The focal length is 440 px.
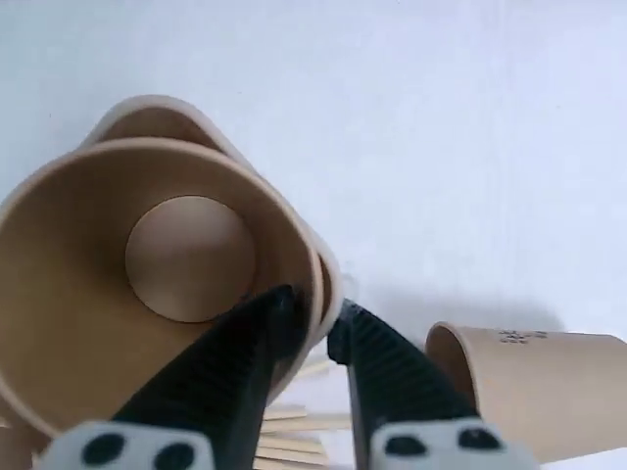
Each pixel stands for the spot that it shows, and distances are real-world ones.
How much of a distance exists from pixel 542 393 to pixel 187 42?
280 millimetres

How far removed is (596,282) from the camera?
0.264 m

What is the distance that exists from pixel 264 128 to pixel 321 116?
37mm

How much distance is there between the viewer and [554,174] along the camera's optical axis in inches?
10.63

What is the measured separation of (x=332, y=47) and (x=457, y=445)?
10.27 inches

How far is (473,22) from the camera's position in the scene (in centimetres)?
28.3

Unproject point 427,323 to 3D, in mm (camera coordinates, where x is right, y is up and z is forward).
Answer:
(62, -53, 263)

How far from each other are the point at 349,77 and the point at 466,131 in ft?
0.266

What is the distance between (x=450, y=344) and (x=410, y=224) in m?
0.075

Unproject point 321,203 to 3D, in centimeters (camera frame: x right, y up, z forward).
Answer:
(-0.1, 2.0, 27.2)

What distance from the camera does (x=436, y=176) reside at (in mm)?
272

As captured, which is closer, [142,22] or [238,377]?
[238,377]

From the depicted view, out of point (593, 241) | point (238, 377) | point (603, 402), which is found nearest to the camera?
point (238, 377)

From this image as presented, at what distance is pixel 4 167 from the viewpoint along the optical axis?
0.903 feet

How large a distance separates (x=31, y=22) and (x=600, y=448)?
1.324 ft

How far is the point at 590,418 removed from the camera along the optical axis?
19.1 cm

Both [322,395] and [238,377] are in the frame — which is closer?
[238,377]

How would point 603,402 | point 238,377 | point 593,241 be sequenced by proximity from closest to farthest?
point 238,377
point 603,402
point 593,241

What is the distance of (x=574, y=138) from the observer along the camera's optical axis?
10.72 inches

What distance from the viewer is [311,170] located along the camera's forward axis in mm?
274

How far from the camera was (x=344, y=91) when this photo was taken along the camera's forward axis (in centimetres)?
28.0

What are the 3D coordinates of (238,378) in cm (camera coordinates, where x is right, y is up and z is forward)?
(-1.8, -3.1, 9.5)

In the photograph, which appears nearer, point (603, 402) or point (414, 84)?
point (603, 402)
